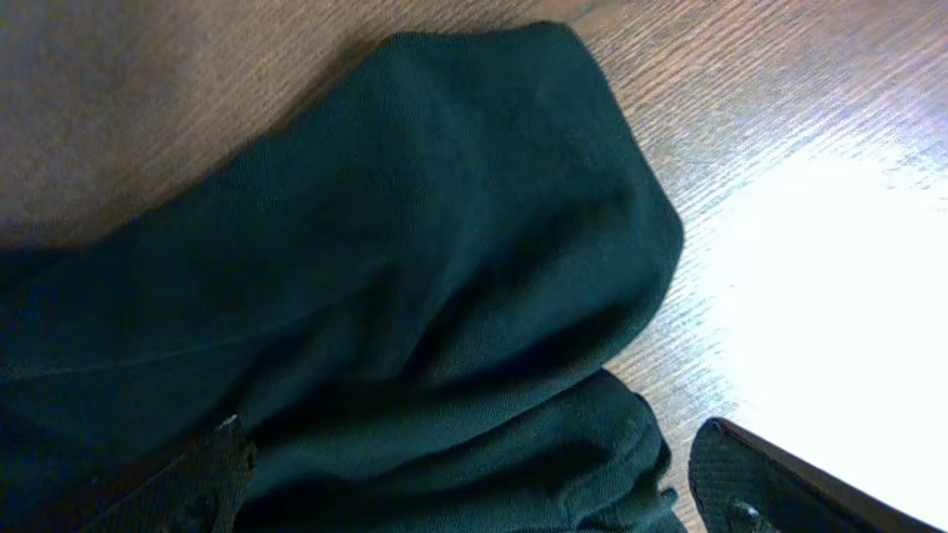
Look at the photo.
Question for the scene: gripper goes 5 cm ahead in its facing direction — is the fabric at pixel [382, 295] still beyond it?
Yep
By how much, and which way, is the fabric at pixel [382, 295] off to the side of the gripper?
3.3 cm left
